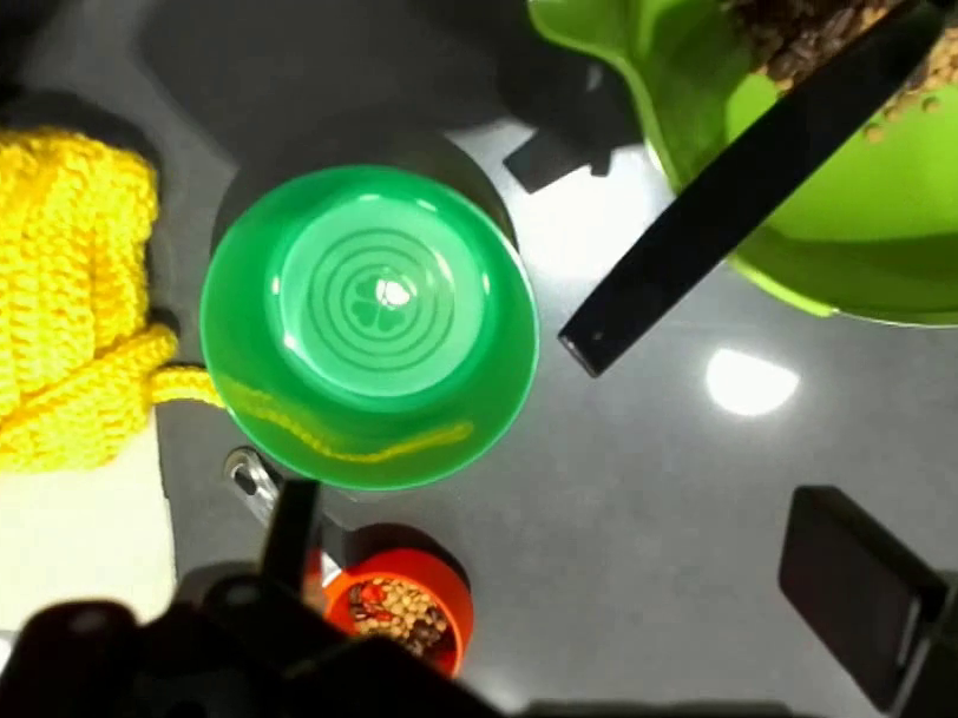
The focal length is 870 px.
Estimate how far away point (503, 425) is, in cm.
31.7
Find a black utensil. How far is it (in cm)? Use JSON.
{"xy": [740, 195], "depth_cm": 22.7}
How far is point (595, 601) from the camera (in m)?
0.403
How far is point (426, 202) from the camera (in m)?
0.323
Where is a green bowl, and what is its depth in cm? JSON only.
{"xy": [374, 371], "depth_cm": 35.7}
